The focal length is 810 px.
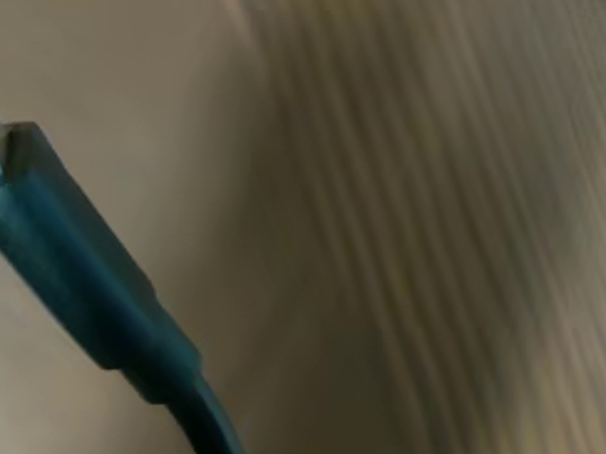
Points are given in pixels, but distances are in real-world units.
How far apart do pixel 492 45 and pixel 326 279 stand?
0.105 metres

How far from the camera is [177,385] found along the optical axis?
78 mm

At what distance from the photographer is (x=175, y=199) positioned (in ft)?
0.784

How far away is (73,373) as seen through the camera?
0.223 m

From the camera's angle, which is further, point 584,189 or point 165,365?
point 584,189

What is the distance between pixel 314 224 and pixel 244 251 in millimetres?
25

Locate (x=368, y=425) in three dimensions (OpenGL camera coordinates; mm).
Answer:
(21, -65, -262)

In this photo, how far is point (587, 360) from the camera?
303mm

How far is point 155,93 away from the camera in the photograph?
239 mm

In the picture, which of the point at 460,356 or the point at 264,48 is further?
the point at 460,356

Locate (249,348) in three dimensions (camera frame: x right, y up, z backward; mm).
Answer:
(-17, -38, -246)

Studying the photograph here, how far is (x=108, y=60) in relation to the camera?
9.19 inches

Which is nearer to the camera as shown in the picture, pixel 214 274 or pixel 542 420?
pixel 214 274

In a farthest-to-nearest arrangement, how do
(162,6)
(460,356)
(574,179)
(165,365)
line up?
(574,179), (460,356), (162,6), (165,365)

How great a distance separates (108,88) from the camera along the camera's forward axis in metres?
0.233

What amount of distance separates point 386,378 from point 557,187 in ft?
0.322

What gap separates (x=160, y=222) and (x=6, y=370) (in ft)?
0.199

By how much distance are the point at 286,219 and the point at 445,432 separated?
0.304 ft

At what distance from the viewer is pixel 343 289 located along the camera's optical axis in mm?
261

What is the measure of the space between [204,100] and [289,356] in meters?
0.082

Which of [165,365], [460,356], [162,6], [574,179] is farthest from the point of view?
[574,179]

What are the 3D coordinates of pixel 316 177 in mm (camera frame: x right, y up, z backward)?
(4, 15, -259)

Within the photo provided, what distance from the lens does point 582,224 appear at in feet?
1.003
